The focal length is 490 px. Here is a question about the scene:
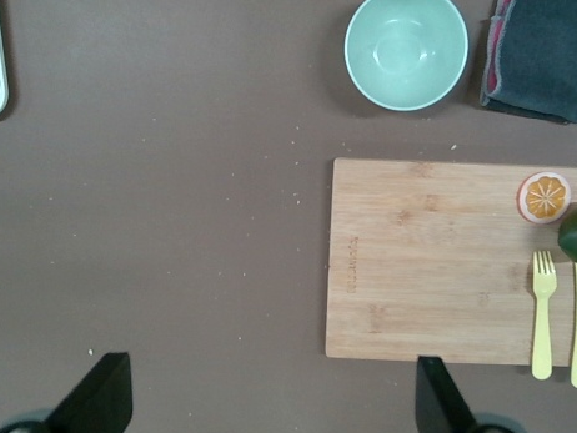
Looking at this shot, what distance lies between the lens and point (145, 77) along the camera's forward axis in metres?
0.531

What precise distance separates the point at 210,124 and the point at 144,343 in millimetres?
282

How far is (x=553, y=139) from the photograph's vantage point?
20.14 inches

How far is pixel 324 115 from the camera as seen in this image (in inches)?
20.70

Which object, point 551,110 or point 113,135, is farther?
point 113,135

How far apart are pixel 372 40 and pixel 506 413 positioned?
474mm

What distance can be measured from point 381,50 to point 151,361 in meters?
0.456

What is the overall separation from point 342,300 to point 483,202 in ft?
0.631

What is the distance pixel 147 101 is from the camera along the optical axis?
1.763 ft

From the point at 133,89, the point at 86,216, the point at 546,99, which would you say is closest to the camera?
the point at 546,99

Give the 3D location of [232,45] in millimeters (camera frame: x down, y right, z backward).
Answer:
(-185, -60, -516)

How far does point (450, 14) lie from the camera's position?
44.6 cm

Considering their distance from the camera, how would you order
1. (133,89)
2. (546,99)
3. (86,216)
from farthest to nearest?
(86,216) > (133,89) > (546,99)

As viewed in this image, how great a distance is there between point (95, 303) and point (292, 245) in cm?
25.2

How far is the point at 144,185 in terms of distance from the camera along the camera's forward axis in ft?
1.837

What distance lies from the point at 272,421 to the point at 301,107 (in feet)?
1.277

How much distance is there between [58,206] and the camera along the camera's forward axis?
1.883 ft

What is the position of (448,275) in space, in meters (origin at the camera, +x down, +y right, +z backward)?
(0.066, 0.182, -0.544)

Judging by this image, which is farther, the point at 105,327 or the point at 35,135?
the point at 105,327

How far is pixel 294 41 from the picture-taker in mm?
510

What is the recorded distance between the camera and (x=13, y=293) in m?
0.604

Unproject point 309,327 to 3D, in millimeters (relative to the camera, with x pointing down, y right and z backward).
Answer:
(132, 25, -585)
